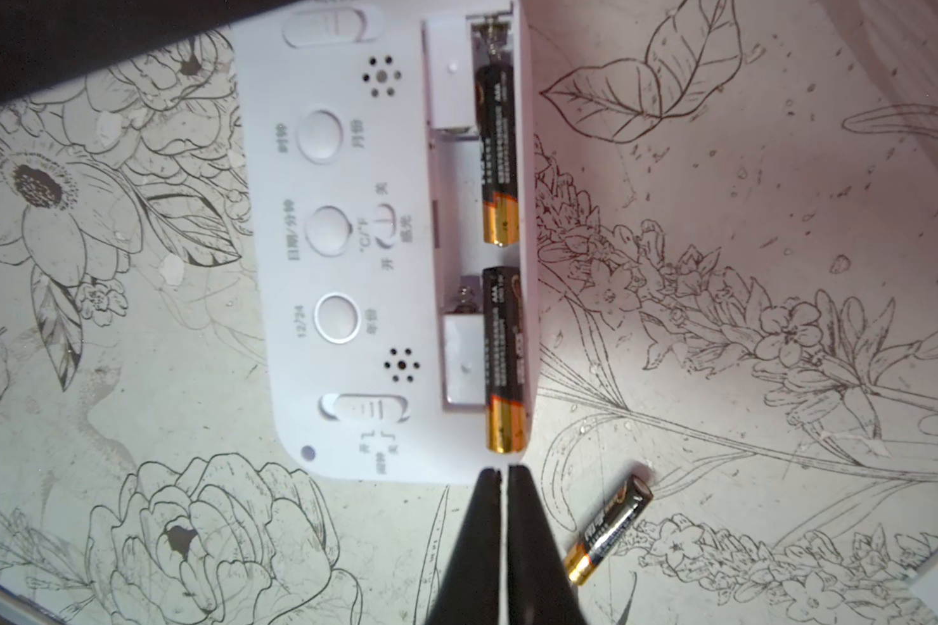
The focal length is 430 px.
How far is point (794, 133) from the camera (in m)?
0.140
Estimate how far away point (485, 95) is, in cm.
10.8
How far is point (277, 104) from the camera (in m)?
0.111
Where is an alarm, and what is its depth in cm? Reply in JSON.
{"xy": [364, 192], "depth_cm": 11.1}
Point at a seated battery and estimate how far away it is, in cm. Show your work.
Location: (504, 364)
Endpoints: (500, 266), (508, 453)
Span in pixels = sqrt((508 - 500)^2 + (453 - 266)^2) = 187 px
True span ≈ 4.7 cm
Depth = focal length * true span / span in pixels = 430 * 4.7 / 187 = 10.8 cm
